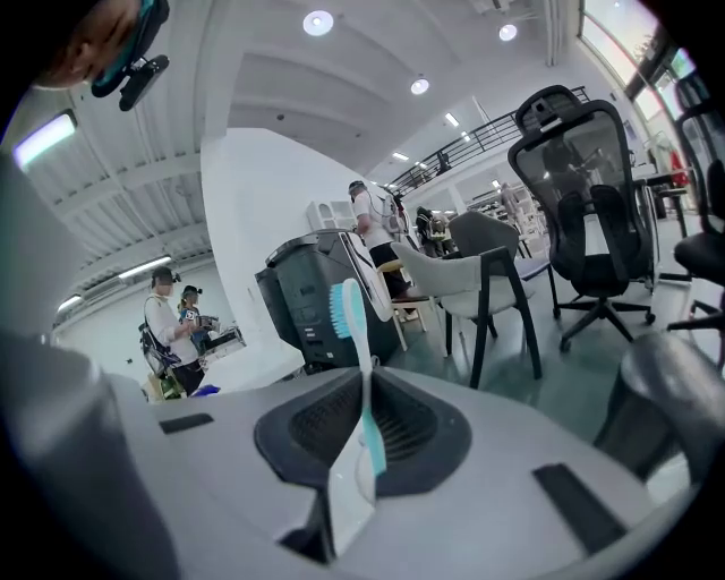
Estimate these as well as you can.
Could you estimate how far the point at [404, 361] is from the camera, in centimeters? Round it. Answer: Close to 111cm.
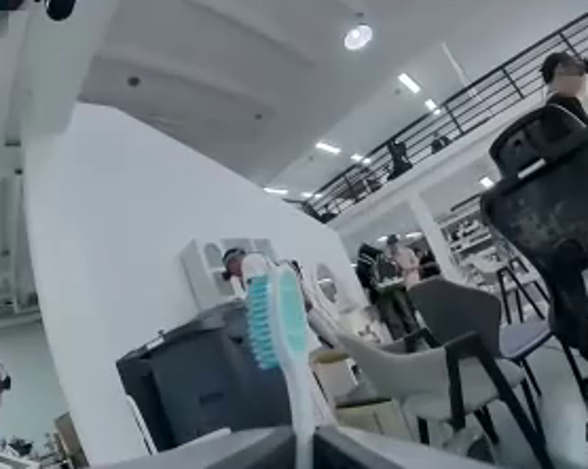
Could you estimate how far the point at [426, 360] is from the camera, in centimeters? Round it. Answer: Close to 81cm.
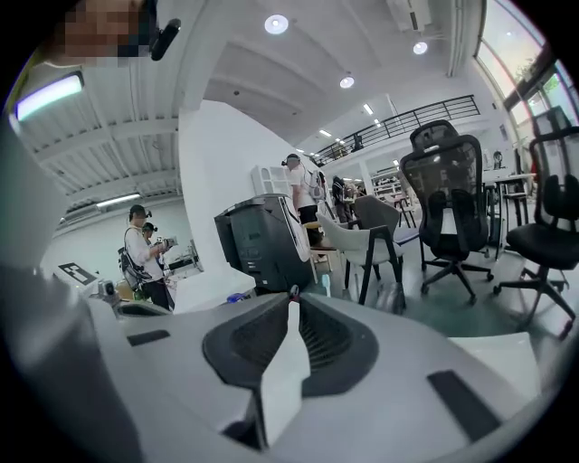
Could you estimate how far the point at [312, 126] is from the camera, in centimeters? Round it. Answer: Close to 554cm.
